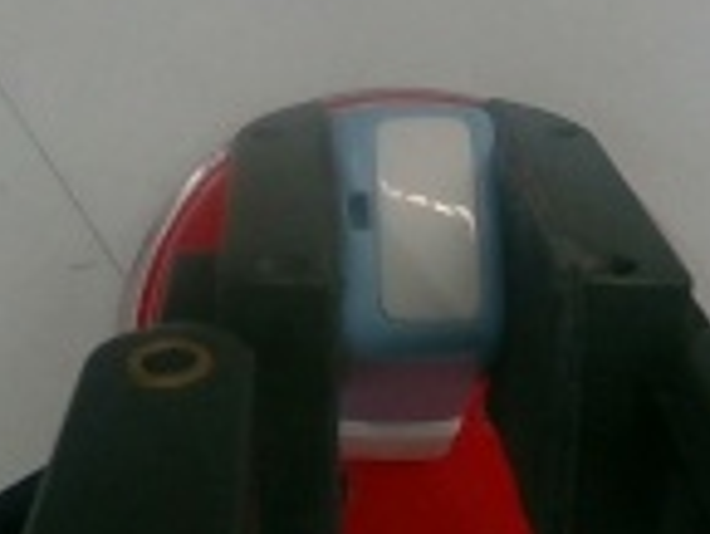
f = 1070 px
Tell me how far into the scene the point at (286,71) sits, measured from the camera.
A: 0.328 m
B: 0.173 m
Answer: B: 0.173 m
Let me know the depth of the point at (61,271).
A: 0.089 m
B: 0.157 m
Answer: B: 0.157 m
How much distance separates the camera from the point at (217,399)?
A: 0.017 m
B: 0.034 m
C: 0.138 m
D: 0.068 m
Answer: D: 0.068 m
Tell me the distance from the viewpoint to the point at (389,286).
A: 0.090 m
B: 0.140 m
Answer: A: 0.090 m
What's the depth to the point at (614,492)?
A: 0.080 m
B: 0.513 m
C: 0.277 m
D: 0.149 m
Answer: A: 0.080 m
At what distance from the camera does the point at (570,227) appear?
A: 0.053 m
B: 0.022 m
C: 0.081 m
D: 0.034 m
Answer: C: 0.081 m
